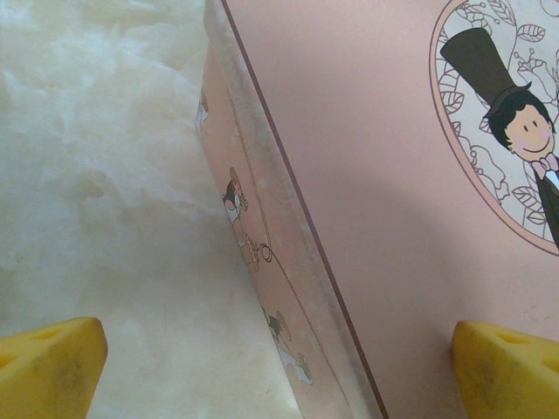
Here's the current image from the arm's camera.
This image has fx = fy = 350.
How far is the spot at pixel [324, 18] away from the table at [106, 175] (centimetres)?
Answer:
11.7 cm
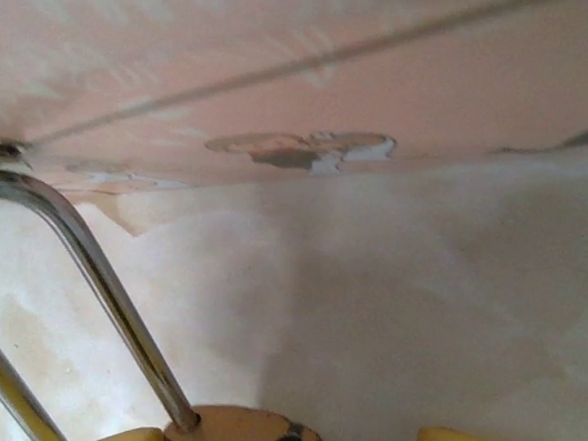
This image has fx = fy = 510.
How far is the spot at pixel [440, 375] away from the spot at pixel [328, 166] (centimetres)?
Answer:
4.4 cm
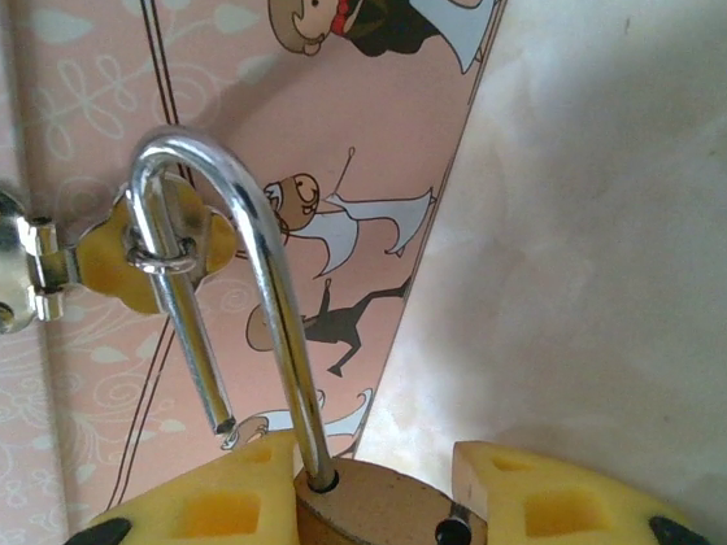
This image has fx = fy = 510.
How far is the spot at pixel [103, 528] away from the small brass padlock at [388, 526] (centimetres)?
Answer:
3.9 cm
